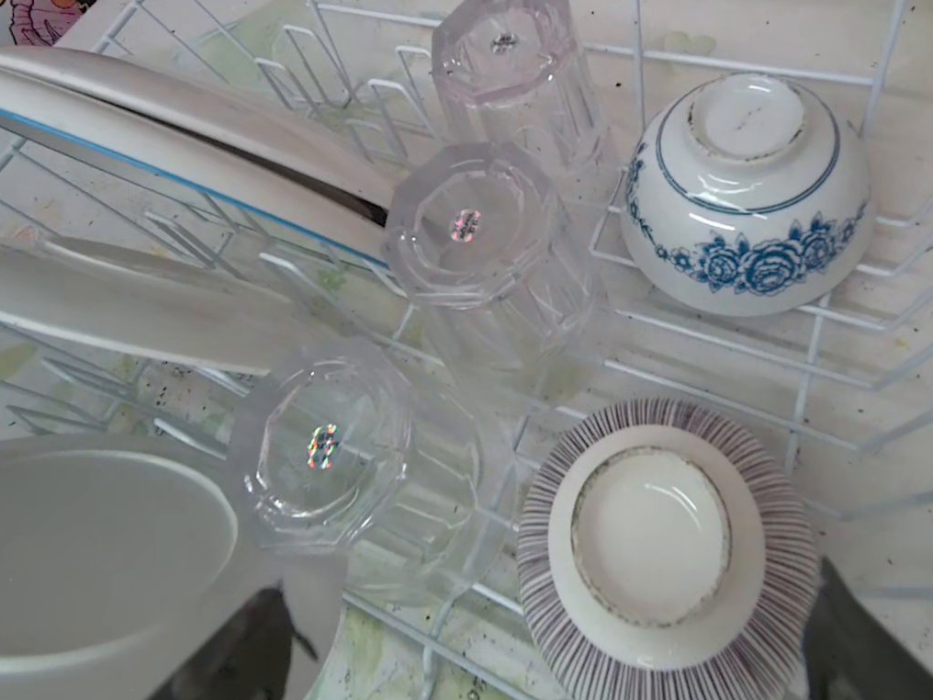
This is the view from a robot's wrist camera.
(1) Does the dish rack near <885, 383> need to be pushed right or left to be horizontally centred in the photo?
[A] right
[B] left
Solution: B
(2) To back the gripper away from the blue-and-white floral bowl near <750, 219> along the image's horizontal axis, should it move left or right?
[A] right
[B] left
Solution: B
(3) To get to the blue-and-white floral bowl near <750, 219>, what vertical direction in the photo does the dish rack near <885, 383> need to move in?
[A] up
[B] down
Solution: A
